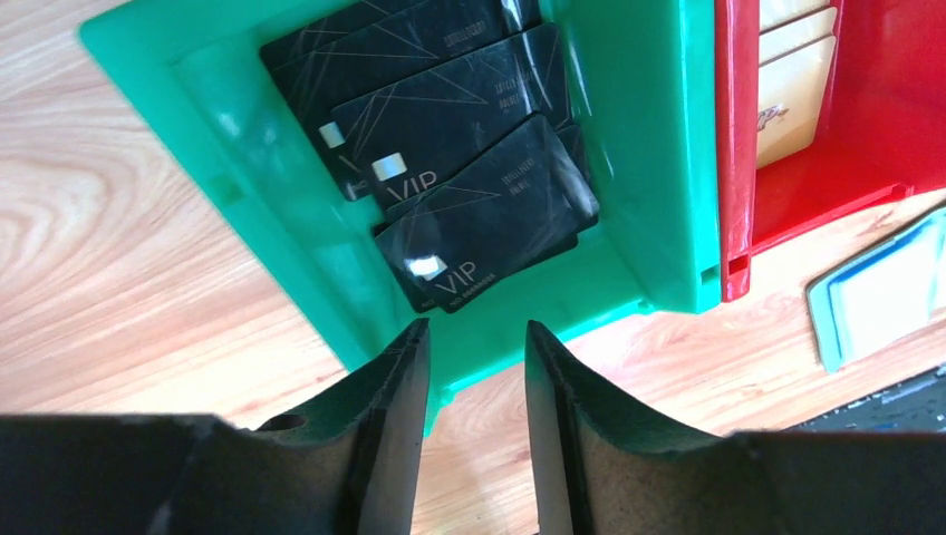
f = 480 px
[request] I'm about to grab the dark card at (428, 122). How wide is it, in mm? Number only.
[reply] 35
[request] The dark card at (428, 122) length, in mm? Number only.
[reply] 85
[request] How long is the black credit card at (513, 205) please, in mm? Number only.
[reply] 87
[request] For the log: distance between the dark card at (428, 122) and the black credit card at (513, 205), in mm? Number only.
[reply] 53
